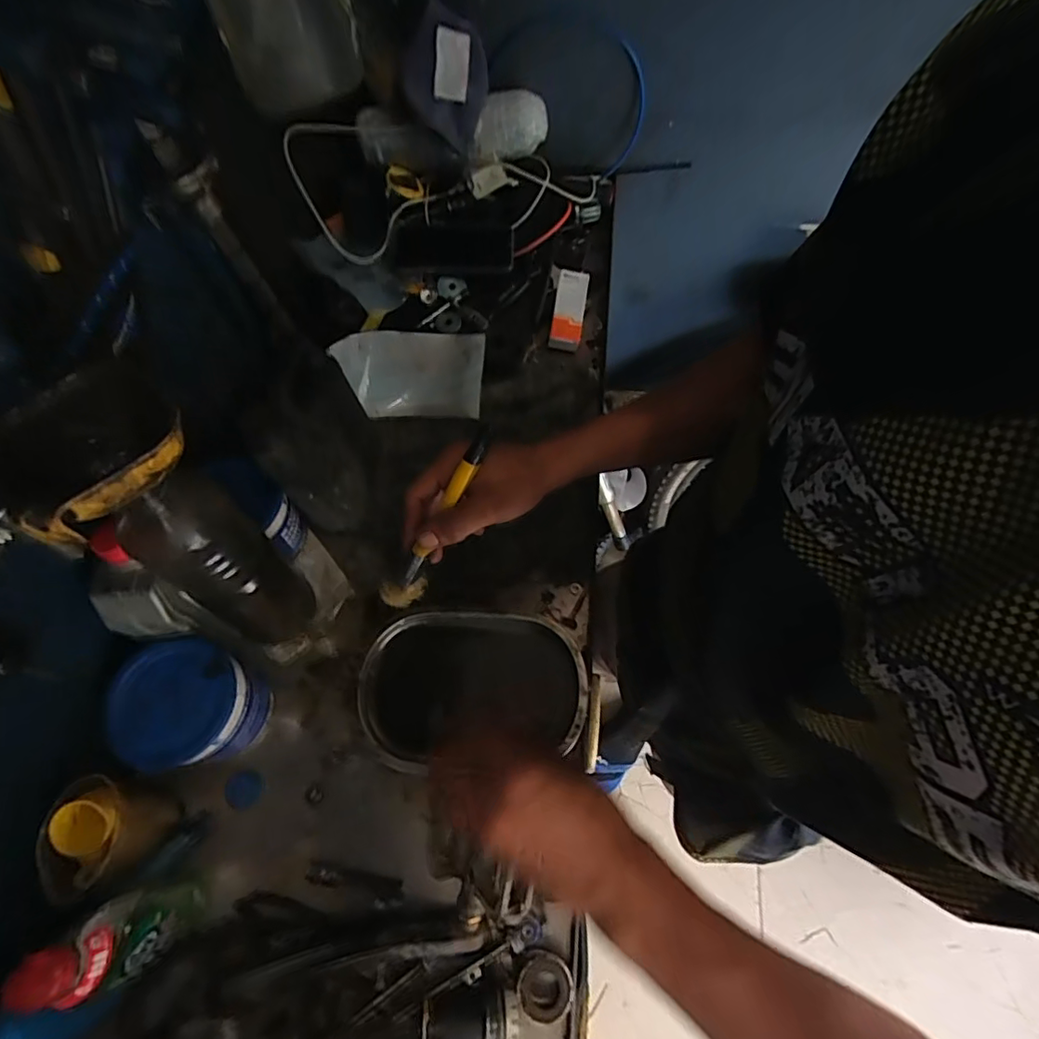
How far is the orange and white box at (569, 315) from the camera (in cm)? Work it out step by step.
Opposite edges: (573, 270), (562, 351)
Actual span: about 10.7 cm
Apparent span = sqrt((573 - 562)^2 + (351 - 270)^2) = 82 px
Focal length: about 540 px
Distance = focal length * actual span / apparent span = 540 * 10.7 / 82 = 70.5 cm
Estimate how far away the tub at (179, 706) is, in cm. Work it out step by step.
Opposite edges: (104, 706), (272, 705)
Actual span: about 15.1 cm
Apparent span = sqrt((272 - 104)^2 + (706 - 705)^2) = 168 px
Distance = focal length * actual span / apparent span = 540 * 15.1 / 168 = 48.5 cm
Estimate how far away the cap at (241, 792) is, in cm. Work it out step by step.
Opposite edges: (244, 770), (244, 809)
Actual span: about 3.7 cm
Apparent span = 809 - 770 = 39 px
Distance = focal length * actual span / apparent span = 540 * 3.7 / 39 = 51.2 cm
